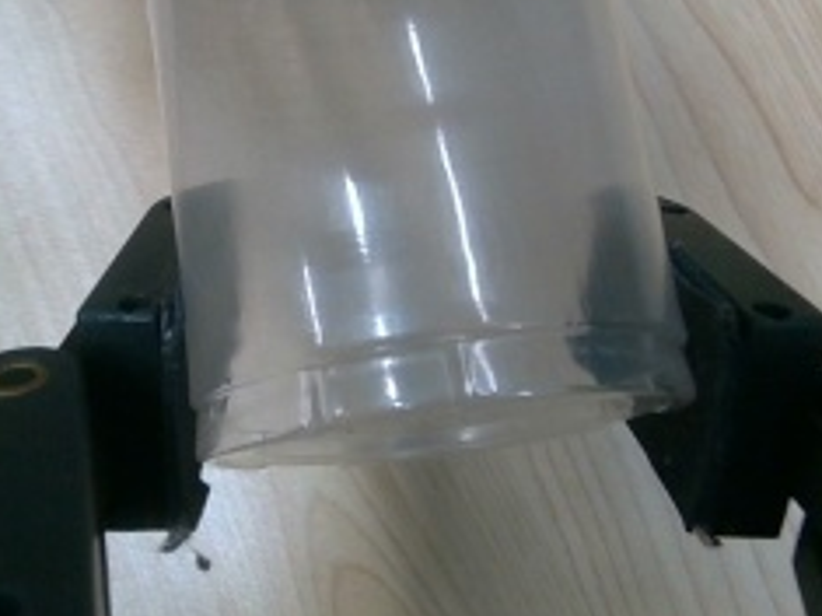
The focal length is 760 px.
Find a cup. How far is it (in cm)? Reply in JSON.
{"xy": [428, 285], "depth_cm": 6.9}
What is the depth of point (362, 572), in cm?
16.2
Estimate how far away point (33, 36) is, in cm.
17.4
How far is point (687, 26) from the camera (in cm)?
17.6
